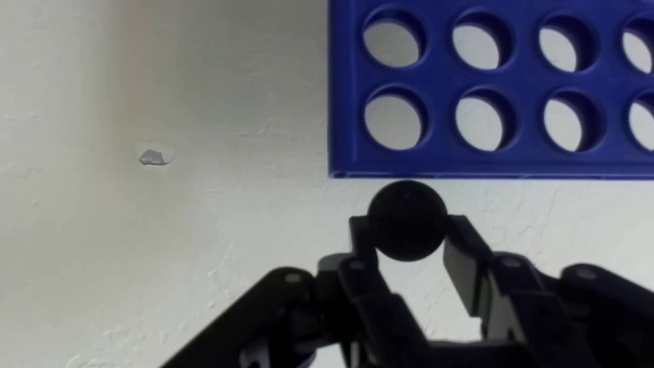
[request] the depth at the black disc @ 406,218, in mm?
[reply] 166mm.
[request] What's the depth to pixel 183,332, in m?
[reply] 0.230m.
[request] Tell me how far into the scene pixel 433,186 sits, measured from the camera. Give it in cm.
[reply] 29.6cm.
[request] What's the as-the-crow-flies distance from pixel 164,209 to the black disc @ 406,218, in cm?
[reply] 13.4cm.
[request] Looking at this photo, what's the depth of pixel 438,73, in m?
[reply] 0.166m.
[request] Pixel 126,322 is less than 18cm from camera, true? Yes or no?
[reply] No.
